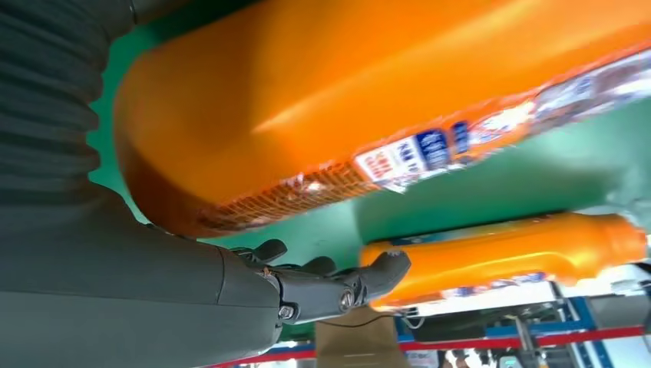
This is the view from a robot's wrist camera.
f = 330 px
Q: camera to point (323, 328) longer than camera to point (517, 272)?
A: Yes
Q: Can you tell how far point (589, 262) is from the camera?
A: 30.2 centimeters
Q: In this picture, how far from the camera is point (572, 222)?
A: 31.3 centimeters
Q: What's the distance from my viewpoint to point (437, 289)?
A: 34.5 centimeters
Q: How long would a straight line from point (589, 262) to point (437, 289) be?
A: 13.9 centimeters
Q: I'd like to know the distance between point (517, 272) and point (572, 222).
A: 7.0 centimeters
